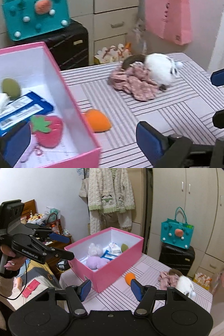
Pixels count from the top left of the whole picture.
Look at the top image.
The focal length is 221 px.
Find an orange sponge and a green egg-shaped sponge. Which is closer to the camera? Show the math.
Orange sponge: at (98, 121), depth ≈ 37.8 cm
Green egg-shaped sponge: at (11, 87), depth ≈ 44.4 cm
Comparison: 37.8 < 44.4
Closer to the camera: orange sponge
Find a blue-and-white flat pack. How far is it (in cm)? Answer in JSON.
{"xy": [25, 111], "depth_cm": 40.8}
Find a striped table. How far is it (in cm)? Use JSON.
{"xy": [181, 115], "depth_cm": 41.7}
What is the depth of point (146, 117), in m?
0.419
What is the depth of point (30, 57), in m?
0.453
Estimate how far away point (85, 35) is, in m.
1.094
